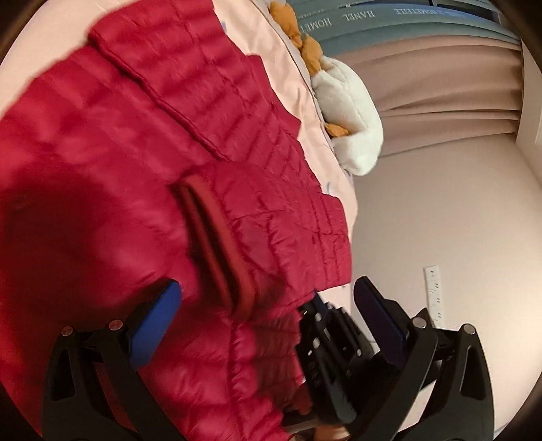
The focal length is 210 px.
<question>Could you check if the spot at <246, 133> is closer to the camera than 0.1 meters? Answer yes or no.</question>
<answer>no</answer>
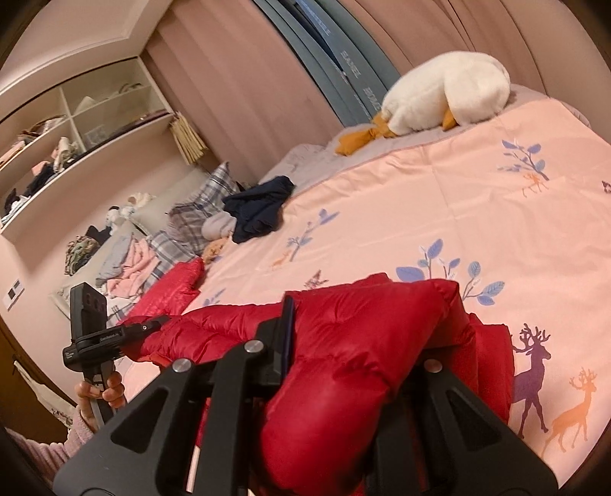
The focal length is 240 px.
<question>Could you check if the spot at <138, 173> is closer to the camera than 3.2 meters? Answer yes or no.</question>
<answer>yes</answer>
